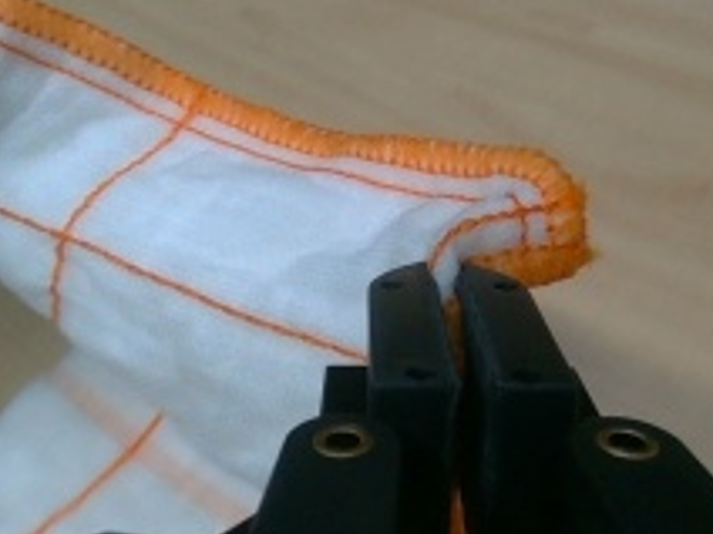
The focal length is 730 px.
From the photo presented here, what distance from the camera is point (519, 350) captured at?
0.081 meters

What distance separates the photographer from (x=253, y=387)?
0.392 feet

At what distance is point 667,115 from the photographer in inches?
9.66

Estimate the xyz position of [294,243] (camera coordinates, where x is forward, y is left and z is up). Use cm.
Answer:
(12.4, 1.0, 0.4)

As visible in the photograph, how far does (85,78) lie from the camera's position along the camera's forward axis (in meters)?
0.148

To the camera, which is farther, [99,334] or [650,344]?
[650,344]

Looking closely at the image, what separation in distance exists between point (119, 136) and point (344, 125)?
5.17 inches

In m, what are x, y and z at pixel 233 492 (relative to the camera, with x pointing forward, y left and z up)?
(0.177, 0.030, -0.055)

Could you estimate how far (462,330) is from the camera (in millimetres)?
97

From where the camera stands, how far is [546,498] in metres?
0.076

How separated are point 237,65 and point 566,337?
18.1 cm

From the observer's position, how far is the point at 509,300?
9.4 centimetres

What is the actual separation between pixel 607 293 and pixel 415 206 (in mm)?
100

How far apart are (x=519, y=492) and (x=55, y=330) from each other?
0.190 m

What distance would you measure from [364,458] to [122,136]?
10.3 cm

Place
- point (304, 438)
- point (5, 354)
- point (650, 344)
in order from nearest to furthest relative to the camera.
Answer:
point (304, 438)
point (650, 344)
point (5, 354)

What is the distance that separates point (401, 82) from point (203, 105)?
143mm

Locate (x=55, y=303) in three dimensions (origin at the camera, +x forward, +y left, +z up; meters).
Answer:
(0.139, 0.057, -0.007)

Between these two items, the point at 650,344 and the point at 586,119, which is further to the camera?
the point at 586,119

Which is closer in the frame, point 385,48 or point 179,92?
point 179,92

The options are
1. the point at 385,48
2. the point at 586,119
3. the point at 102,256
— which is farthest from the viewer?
the point at 385,48

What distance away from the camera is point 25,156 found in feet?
0.479

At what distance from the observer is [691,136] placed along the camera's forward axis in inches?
9.36
